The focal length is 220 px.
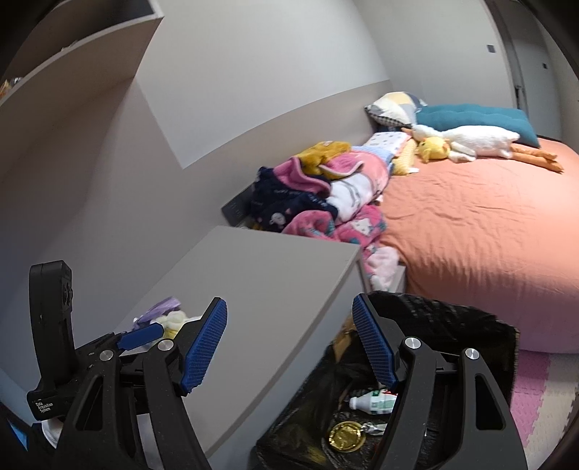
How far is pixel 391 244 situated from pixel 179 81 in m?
0.904

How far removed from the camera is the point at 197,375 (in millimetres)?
73

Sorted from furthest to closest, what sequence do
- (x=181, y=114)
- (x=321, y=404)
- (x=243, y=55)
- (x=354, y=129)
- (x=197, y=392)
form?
(x=354, y=129) → (x=243, y=55) → (x=181, y=114) → (x=321, y=404) → (x=197, y=392)

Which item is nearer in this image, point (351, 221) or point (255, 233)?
point (255, 233)

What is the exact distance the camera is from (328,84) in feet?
3.426

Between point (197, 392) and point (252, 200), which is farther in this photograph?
point (252, 200)

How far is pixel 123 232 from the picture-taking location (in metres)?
0.480

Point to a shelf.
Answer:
[72, 62]

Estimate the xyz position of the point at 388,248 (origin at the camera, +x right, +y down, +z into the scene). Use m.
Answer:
(0.327, 0.019, 0.696)

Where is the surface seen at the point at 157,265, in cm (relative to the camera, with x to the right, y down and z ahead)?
(-39.4, 6.5, 57.2)

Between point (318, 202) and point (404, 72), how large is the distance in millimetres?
2461

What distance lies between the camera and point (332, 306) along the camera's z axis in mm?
332

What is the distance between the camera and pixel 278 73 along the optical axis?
0.779 meters

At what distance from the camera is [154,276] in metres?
0.565

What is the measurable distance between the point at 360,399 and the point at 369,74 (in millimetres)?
2195

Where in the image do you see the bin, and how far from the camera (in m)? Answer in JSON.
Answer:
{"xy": [434, 318], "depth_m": 0.315}

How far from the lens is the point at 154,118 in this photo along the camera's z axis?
1.577ft

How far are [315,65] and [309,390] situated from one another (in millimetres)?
1391

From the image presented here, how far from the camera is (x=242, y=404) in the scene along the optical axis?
0.226 metres
